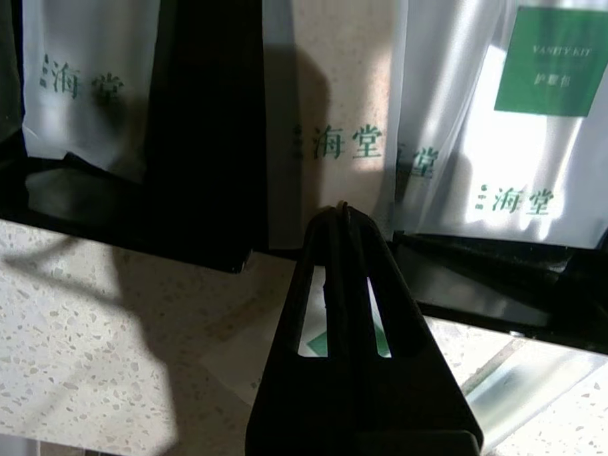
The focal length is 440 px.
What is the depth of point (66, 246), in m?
0.177
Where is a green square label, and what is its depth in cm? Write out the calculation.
Pixel: (557, 63)
Edges: (507, 55), (606, 65)
Span in the image = sqrt((606 - 507)**2 + (65 - 55)**2) = 100 px
True span ~ 3.0 cm
Distance = focal length * true span / span in the image = 440 * 3.0 / 100 = 13.2 cm
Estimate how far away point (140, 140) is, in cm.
13.6
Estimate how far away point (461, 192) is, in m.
0.139
